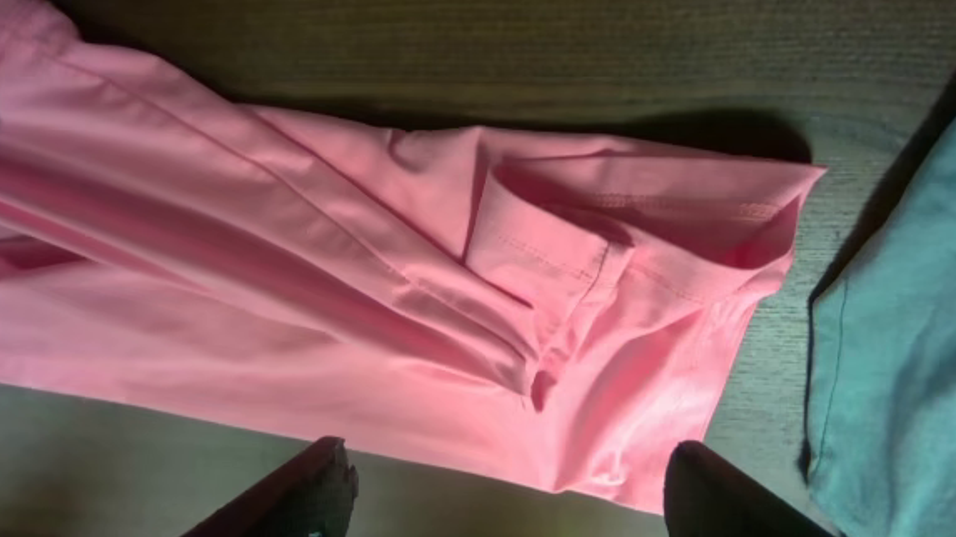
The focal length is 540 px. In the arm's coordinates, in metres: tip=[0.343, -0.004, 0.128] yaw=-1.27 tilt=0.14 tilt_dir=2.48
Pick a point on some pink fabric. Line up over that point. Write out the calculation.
Pink fabric: at (462, 296)
Spot straight below the gripper: (544, 215)
Offset right in the picture ≈ -0.030 m
Offset up in the picture ≈ -0.036 m
Picture right, in the arm's axes = (cos(yaw), sin(yaw)) = (cos(-1.27), sin(-1.27)) = (0.296, -0.955)
Picture up, in the arm's axes = (-sin(yaw), cos(yaw)) = (0.955, 0.296)
Move = offset right × picture right + offset up × picture up = -0.030 × (0.296, -0.955) + (-0.036) × (0.955, 0.296) = (-0.043, 0.018) m
New position = tip + move = (0.343, -0.004) + (-0.043, 0.018) = (0.300, 0.014) m
Length of the move = √((-0.043)² + 0.018²) = 0.047 m
Lined up before moving (within 0.02 m)? 0.047 ≥ 0.02, so no
